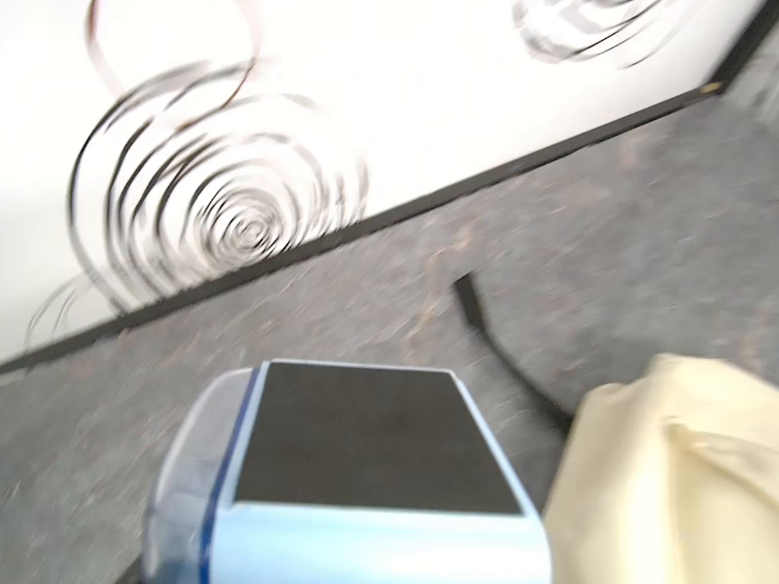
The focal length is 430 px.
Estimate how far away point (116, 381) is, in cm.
40.4
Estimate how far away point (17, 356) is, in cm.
44.4
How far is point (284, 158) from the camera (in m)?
0.439
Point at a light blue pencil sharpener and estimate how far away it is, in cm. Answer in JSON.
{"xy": [346, 544], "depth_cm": 6.3}
